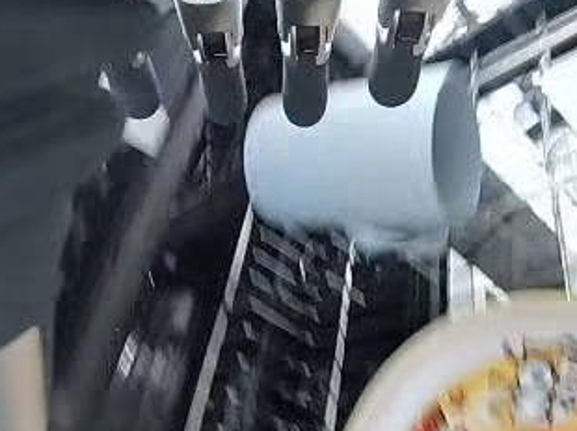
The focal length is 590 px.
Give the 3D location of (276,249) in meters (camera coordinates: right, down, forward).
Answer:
(-0.008, 0.021, 0.348)

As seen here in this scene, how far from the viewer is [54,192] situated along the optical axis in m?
0.06

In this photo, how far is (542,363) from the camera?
298 millimetres

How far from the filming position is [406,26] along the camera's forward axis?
5.26 inches

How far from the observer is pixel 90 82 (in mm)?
61

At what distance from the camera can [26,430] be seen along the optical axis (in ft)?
0.24

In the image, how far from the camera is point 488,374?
0.31 m

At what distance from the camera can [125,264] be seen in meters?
0.26

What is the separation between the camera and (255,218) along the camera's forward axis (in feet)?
1.11

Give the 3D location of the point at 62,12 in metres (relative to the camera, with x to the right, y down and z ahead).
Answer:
(-0.022, -0.019, 0.054)

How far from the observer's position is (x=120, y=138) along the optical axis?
67mm

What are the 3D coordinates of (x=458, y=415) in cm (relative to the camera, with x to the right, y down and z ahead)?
(8.5, 10.0, 30.8)
